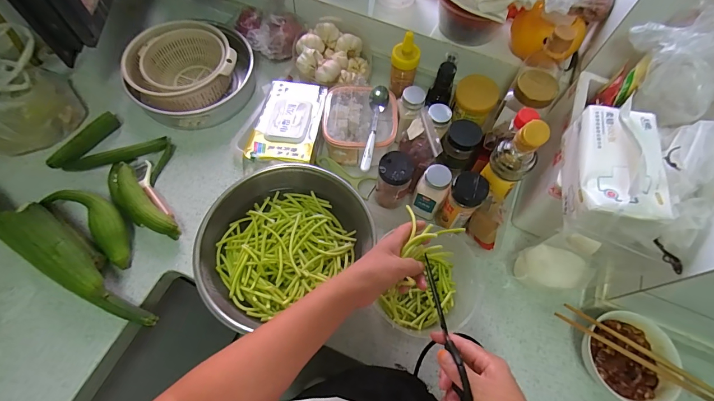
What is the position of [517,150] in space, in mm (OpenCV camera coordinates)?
(215, -67, 471)

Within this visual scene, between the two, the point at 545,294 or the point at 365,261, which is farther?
the point at 545,294

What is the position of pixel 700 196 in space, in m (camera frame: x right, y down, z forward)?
(0.437, -0.005, 0.447)

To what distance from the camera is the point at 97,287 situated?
0.528 metres

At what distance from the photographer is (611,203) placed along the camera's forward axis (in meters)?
0.418

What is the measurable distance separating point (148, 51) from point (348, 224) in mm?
569

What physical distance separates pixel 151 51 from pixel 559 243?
84.2 centimetres

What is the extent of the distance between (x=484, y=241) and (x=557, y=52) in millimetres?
323

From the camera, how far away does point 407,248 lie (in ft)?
1.495

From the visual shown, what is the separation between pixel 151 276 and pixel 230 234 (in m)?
0.172

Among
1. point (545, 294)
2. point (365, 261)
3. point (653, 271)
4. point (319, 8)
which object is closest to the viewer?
point (365, 261)

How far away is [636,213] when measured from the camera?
0.411 meters

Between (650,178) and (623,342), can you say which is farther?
(623,342)

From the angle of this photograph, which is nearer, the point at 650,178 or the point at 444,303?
the point at 650,178

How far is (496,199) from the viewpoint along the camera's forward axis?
1.855 feet

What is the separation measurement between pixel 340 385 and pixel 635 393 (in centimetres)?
41.9

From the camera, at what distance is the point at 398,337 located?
1.845 ft

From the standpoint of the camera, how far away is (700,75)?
0.461m

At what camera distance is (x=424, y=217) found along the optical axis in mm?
643

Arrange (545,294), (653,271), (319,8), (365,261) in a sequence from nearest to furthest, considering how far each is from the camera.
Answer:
1. (365,261)
2. (653,271)
3. (545,294)
4. (319,8)

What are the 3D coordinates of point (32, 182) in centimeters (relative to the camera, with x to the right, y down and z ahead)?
(-60.4, -3.3, 65.7)

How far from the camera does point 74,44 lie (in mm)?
634

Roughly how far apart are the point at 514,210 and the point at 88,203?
74.8 cm
